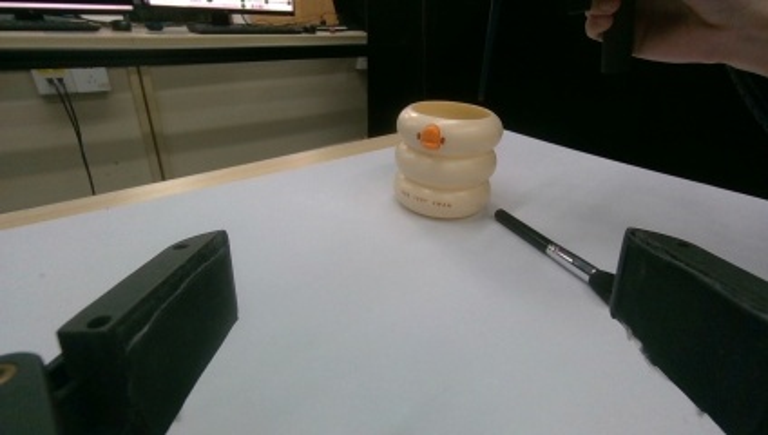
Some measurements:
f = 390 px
pixel of the cream holder ... (446, 158)
